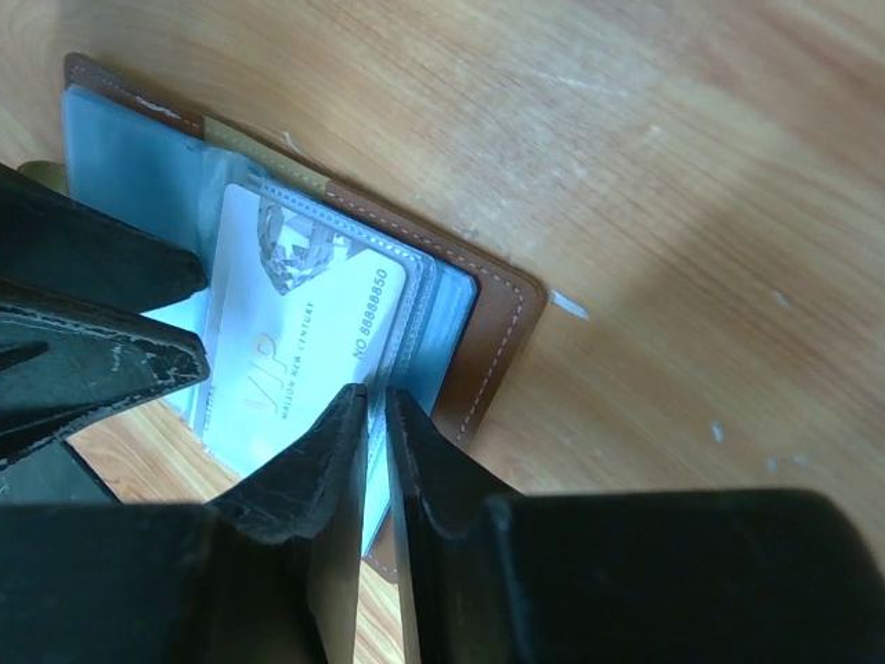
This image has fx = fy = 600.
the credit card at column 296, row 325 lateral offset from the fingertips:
1.7 cm left
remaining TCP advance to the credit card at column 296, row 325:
1.9 cm
